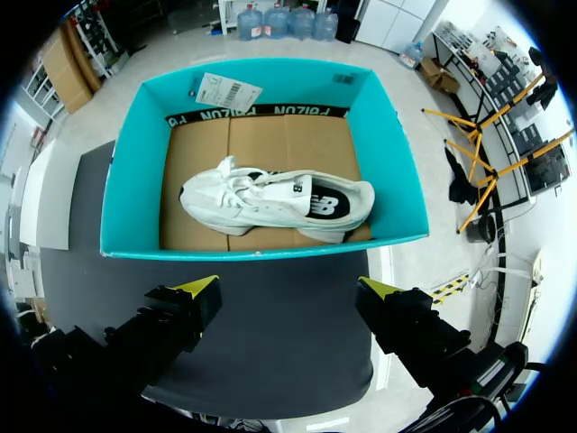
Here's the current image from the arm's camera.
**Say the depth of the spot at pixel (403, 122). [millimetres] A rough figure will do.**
Roughly 1381 millimetres

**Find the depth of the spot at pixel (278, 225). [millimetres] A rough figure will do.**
Roughly 246 millimetres

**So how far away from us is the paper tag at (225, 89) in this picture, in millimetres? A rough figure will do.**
Roughly 273 millimetres

